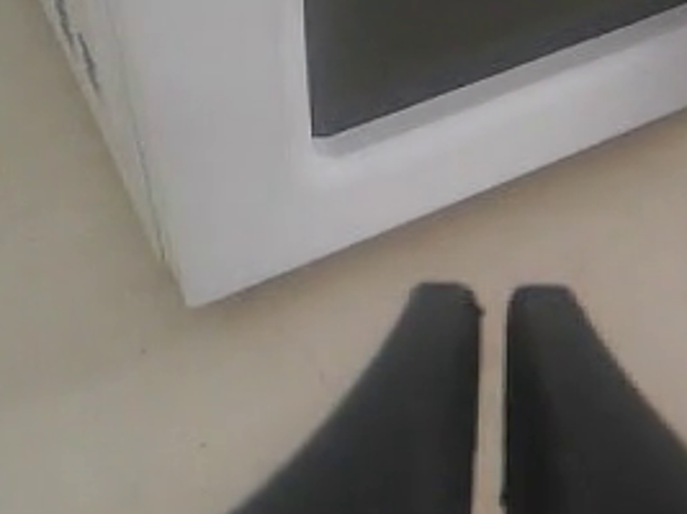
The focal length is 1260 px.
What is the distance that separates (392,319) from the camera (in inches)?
19.71

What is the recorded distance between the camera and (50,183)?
54.9cm

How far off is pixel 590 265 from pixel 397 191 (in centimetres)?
8.9

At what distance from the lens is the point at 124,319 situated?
50.8 centimetres

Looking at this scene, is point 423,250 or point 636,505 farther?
point 423,250

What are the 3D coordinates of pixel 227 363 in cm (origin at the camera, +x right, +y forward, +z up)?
(-4.2, 49.4, -3.9)

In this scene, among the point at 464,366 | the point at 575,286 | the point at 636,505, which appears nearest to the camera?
the point at 636,505

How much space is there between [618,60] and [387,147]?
0.105 m

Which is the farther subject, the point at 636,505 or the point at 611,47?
the point at 611,47

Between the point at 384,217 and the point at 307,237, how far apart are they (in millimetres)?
33

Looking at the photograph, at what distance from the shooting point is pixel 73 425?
48.4 cm

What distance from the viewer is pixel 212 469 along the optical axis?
47.0 cm

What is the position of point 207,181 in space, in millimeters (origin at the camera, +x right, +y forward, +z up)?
(-45, 432, 26)

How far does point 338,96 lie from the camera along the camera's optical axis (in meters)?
0.431

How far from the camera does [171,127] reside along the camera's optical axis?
15.99 inches

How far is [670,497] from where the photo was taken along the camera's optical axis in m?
0.080

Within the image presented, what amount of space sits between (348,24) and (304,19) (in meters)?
0.018

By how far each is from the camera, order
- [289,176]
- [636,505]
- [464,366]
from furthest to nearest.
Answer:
[289,176] → [464,366] → [636,505]

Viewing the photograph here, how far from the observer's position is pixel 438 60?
0.439m

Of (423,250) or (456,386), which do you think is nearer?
(456,386)

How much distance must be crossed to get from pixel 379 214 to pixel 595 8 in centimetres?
11.4

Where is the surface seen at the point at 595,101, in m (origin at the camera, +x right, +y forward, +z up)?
(0.101, 0.501, 0.062)

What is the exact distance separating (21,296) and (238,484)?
0.392 ft
